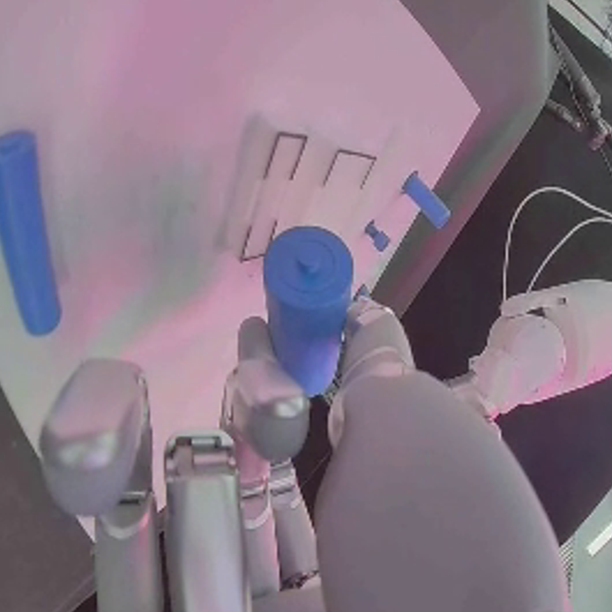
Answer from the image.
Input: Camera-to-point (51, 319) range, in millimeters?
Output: 84 mm
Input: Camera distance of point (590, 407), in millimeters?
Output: 724 mm
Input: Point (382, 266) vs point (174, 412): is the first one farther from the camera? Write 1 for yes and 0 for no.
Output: 1
